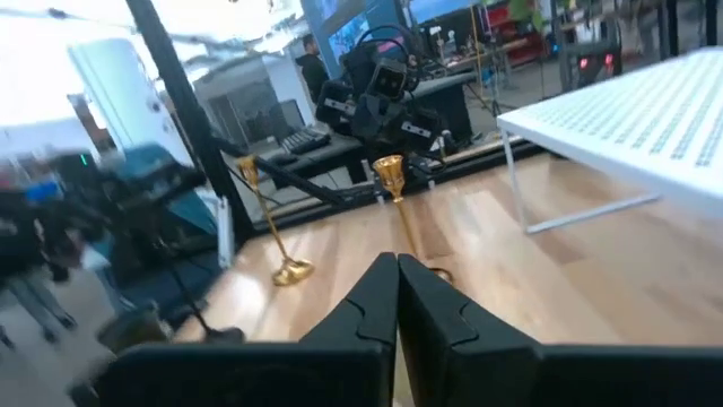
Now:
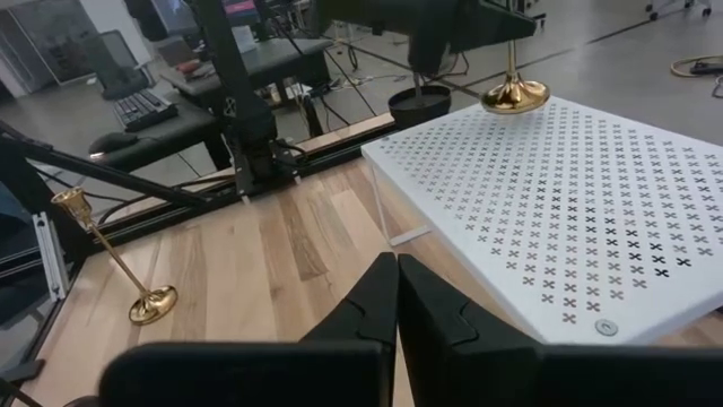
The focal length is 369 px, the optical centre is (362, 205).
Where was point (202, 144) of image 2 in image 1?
[345, 167]
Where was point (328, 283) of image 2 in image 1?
[452, 261]
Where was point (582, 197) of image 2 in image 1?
out of view
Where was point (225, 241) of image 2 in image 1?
[358, 231]
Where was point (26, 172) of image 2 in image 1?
[219, 164]
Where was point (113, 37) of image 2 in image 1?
[290, 105]
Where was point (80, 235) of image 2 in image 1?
[246, 222]
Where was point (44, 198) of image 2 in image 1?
[228, 187]
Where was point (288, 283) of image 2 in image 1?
hidden
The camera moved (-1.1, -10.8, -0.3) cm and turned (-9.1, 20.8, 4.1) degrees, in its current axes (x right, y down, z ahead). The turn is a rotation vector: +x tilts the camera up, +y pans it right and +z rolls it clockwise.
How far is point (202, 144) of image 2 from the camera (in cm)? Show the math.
Match in image 1: (345, 167)
Lens distortion: small
Without the rotation = (345, 167) rotated by (9.1, -20.8, -4.1) degrees = (193, 106)
Disparity in y = 106 − 144 = -38 px
Pixels from centre = 106 − 205 = -99 px
Depth = (focal length × move down − pixels from centre × move ahead) ÷ disparity = (369 × (-10.8) − (-99) × (-0.3)) ÷ (-38) = (-3985.2 − 29.7) ÷ (-38) = -4014.9 ÷ (-38) = 105.7 cm
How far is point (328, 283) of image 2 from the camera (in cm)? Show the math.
Match in image 1: (452, 261)
Lens distortion: small
Without the rotation = (452, 261) rotated by (9.1, -20.8, -4.1) degrees = (317, 199)
Disparity in y = 199 − 283 = -84 px
Pixels from centre = 199 − 205 = -6 px
Depth = (focal length × move down − pixels from centre × move ahead) ÷ disparity = (369 × (-10.8) − (-6) × (-0.3)) ÷ (-84) = (-3985.2 − 1.8) ÷ (-84) = -3987 ÷ (-84) = 47.5 cm
